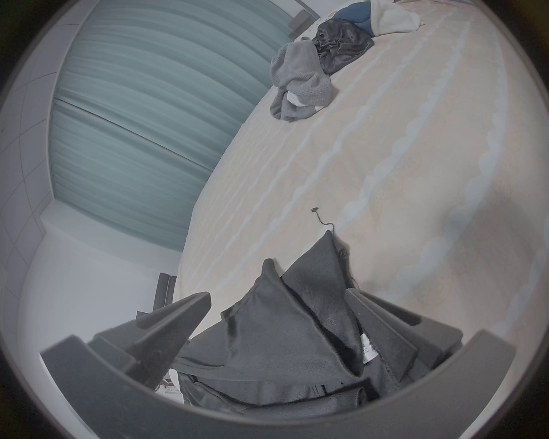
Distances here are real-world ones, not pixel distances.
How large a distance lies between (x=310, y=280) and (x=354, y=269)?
4.1 cm

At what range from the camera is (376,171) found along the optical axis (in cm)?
11.8

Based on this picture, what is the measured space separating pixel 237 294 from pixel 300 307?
13.7cm

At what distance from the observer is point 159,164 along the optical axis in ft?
4.260

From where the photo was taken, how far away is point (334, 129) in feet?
0.598

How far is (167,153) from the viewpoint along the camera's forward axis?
48.72 inches

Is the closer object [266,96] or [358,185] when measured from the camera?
[358,185]

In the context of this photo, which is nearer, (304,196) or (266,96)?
(304,196)

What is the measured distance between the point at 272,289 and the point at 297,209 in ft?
0.334

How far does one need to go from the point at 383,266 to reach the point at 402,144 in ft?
0.371

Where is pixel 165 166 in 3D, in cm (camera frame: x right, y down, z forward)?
(-118.4, -57.1, 133.1)

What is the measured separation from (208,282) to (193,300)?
326 millimetres

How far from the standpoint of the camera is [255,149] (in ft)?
1.434

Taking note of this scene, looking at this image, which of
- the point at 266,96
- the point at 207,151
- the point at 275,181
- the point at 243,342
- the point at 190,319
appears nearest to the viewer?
the point at 190,319

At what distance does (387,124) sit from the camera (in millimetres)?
119

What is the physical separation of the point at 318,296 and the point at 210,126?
1533mm

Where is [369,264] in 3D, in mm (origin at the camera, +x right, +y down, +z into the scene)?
(74, 35, 100)

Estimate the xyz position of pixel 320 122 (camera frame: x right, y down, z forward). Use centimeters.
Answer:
(7.6, -16.1, 21.4)

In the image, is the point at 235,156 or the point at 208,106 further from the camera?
the point at 208,106

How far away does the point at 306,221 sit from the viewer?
0.552ft

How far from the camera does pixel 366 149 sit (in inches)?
5.27

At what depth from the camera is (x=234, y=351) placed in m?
0.168

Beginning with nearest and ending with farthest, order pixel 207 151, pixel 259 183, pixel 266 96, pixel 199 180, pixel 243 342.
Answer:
pixel 243 342 < pixel 259 183 < pixel 266 96 < pixel 207 151 < pixel 199 180
